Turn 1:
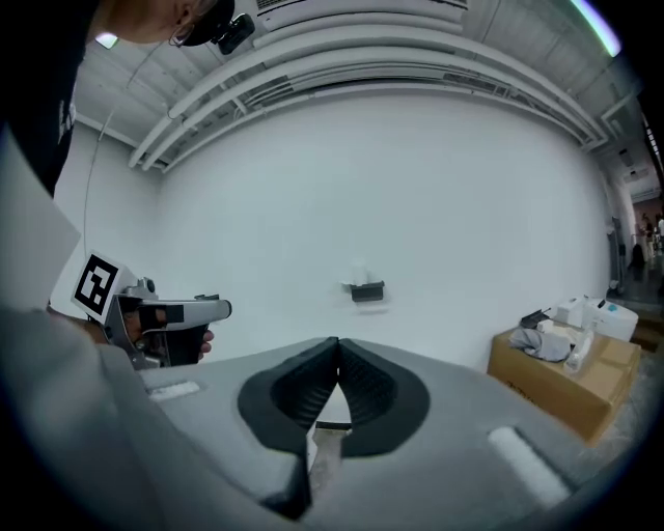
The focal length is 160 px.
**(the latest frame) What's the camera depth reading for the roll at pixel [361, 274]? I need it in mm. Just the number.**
778

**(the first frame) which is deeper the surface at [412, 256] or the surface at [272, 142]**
surface at [272, 142]

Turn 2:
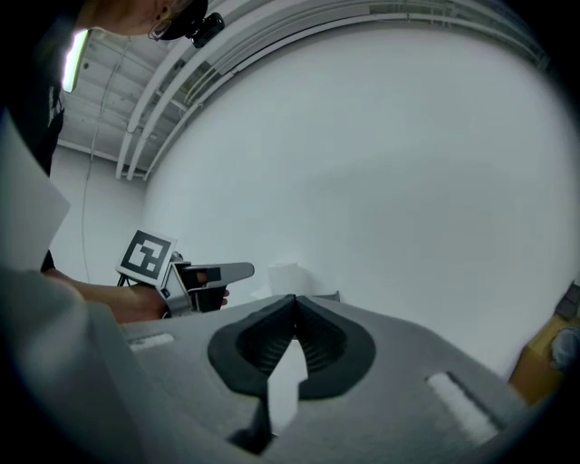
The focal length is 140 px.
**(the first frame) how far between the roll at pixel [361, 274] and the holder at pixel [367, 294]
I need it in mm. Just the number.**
113

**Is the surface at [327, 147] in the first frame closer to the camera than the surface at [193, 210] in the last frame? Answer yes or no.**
No.

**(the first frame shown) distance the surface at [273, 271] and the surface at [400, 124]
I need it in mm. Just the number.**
1315

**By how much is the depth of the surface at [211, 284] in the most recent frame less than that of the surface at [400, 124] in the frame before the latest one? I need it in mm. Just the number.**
664

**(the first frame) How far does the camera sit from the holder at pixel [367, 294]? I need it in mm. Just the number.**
795

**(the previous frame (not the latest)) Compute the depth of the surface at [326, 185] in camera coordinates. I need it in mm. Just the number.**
894

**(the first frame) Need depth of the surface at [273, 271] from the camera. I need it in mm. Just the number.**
932

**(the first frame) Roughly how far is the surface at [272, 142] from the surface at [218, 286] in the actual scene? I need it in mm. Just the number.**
1164

